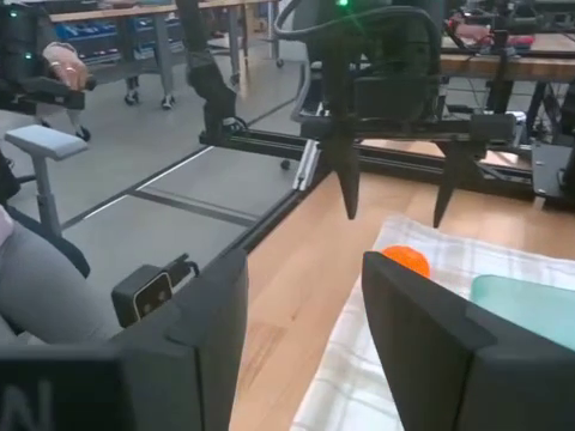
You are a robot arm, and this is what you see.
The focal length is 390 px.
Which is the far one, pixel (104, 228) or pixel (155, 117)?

Pixel (155, 117)

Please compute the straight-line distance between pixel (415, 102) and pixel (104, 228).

2.15 metres

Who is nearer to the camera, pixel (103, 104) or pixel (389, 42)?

Pixel (389, 42)

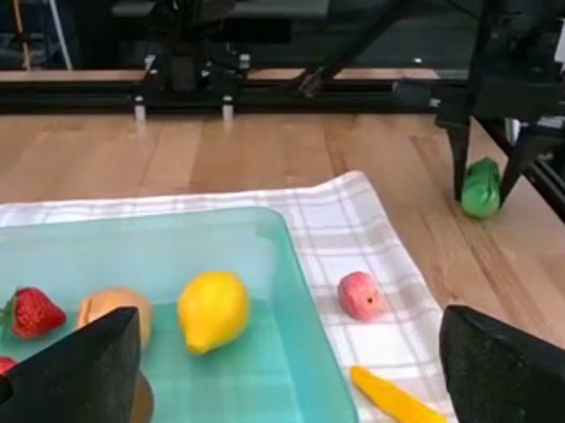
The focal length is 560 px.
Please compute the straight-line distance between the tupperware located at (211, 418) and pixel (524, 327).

0.22 metres

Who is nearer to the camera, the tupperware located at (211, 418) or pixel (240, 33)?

The tupperware located at (211, 418)

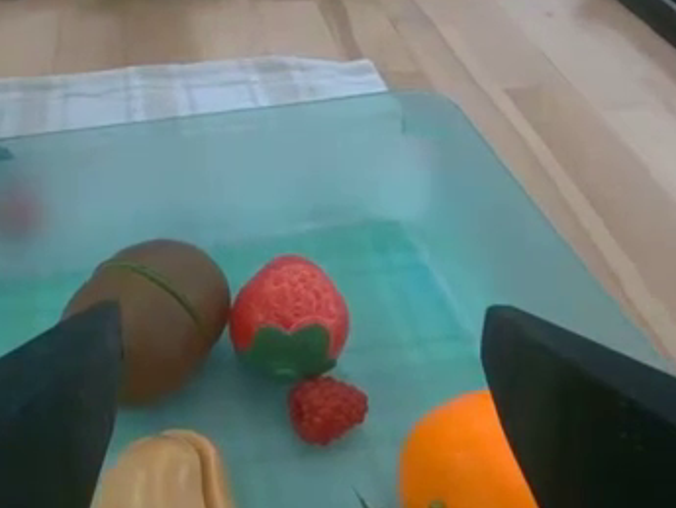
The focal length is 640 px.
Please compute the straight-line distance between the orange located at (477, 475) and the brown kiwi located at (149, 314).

0.11 metres

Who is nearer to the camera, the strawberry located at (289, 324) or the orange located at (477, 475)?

The orange

